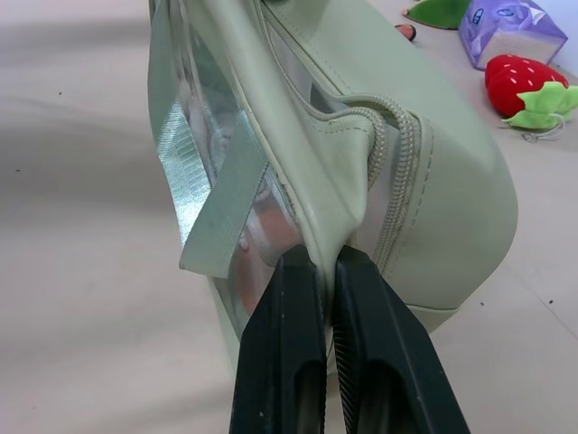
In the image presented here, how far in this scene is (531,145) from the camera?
363 mm

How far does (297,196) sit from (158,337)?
5.93 inches

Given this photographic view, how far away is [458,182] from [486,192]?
0.036 ft

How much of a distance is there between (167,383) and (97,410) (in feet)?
0.11

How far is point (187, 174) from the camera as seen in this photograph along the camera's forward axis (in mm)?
184

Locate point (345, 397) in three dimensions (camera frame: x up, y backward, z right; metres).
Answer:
(-0.036, -0.072, 0.013)

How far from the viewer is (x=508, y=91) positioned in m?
0.39

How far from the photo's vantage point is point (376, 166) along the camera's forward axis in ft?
0.31

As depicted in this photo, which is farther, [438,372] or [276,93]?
[276,93]

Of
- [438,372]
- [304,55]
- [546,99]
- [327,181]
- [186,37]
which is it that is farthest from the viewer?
[546,99]

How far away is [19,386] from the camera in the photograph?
0.17m

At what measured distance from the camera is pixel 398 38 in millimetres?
138

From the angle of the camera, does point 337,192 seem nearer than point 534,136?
Yes

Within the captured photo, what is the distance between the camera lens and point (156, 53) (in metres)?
0.18

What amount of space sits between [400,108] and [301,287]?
0.06 metres

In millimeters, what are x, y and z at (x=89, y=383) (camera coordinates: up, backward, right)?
(-83, -177, -98)

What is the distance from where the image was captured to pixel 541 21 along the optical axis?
1.485 ft

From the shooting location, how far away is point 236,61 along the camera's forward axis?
0.10 m

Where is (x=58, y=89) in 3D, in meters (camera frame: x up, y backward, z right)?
(0.121, -0.326, -0.210)

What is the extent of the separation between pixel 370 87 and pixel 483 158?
4.0cm

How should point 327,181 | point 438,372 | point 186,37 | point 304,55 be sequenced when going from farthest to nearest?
1. point 186,37
2. point 304,55
3. point 327,181
4. point 438,372

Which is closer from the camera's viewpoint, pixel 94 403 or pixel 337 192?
pixel 337 192

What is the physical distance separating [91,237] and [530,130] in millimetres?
451
